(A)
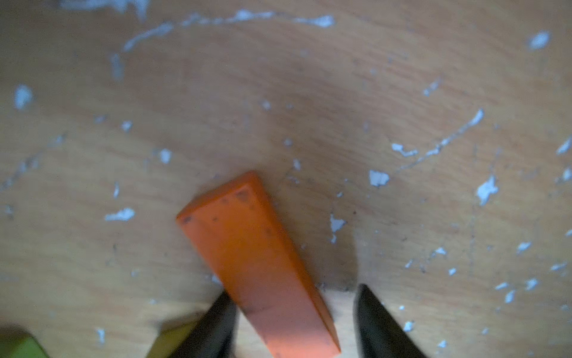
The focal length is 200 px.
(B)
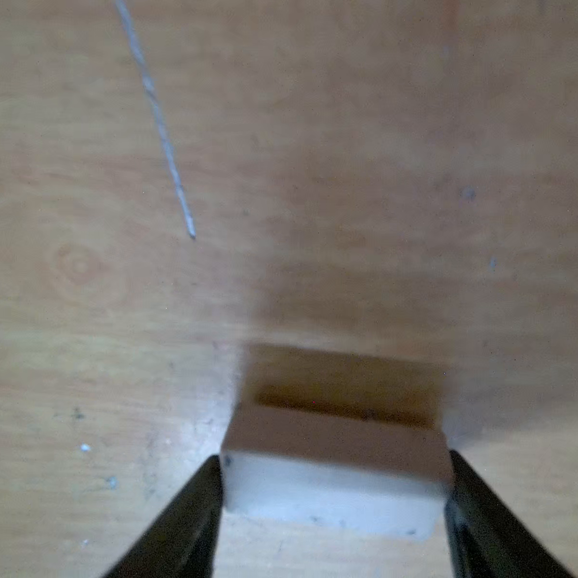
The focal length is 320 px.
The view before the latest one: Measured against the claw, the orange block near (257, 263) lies left.
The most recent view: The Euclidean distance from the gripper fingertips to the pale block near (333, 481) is 16mm.
